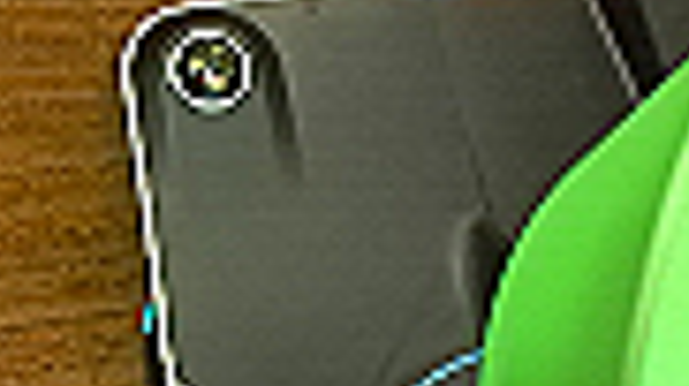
What depth would a depth sensor at the camera report for point (283,71)? Report lengths in millimeters.
=> 486
Using depth, how far is point (503,336) from point (64,11)? Report lengths in millimeters.
=> 605
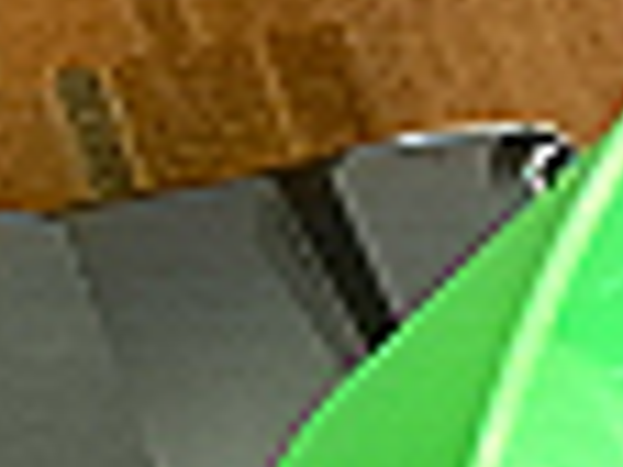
What depth would a depth sensor at the camera report for point (328,205)? Report lengths in millimeters.
=> 659
Using depth, how far is point (161,72) from point (328,205)? Report lengths in millimeters.
=> 382
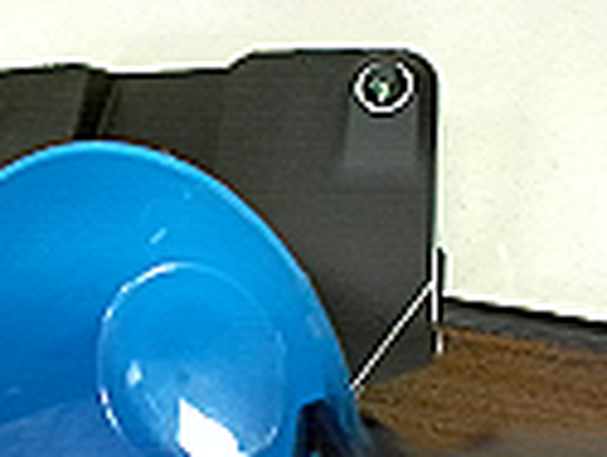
What depth would a depth sensor at the camera report for the blue bowl at (114,303)? Report lengths in millimeters.
=> 187
Using depth, how far is point (293,196) from the blue bowl at (114,303)? Report lengths in millimeters.
=> 265
